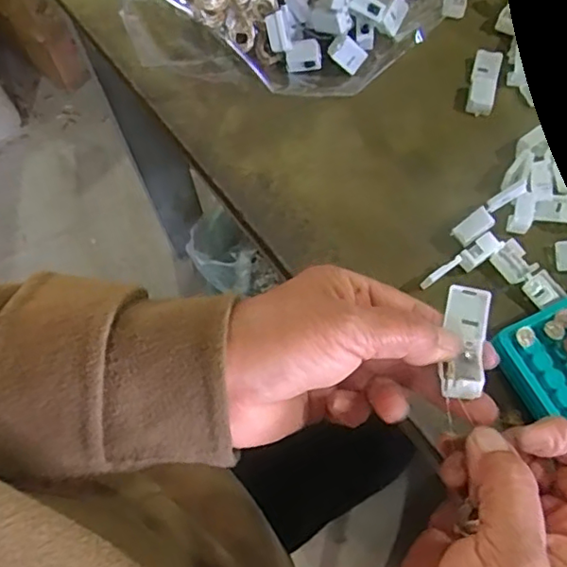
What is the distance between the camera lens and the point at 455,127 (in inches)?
16.92

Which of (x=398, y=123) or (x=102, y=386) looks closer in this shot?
(x=102, y=386)

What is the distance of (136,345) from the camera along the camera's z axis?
23.4cm

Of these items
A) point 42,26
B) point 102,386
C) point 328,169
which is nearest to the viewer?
point 102,386

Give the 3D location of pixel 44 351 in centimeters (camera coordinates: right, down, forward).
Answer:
(-9.6, 2.7, 23.6)

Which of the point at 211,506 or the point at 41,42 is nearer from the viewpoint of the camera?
the point at 211,506

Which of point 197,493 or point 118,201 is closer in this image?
point 197,493

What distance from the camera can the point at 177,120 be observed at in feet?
1.436

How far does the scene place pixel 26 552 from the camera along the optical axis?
180mm

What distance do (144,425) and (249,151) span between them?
0.781 ft

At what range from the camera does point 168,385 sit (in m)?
0.232

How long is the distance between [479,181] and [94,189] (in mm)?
1028

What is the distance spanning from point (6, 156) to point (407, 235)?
3.710 feet

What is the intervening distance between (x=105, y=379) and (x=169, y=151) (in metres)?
0.701

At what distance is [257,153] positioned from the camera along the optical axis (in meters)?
0.418

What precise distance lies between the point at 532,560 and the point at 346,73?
353 millimetres

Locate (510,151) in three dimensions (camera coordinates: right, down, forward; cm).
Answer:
(16.0, -9.3, 41.3)

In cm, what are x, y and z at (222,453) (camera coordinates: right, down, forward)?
(-2.5, 7.1, 24.4)

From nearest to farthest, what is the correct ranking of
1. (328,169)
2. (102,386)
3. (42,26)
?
(102,386)
(328,169)
(42,26)

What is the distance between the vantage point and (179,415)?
0.236 metres

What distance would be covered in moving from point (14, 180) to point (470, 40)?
42.46 inches

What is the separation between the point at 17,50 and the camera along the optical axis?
1.358m

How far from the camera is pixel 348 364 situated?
0.245 metres
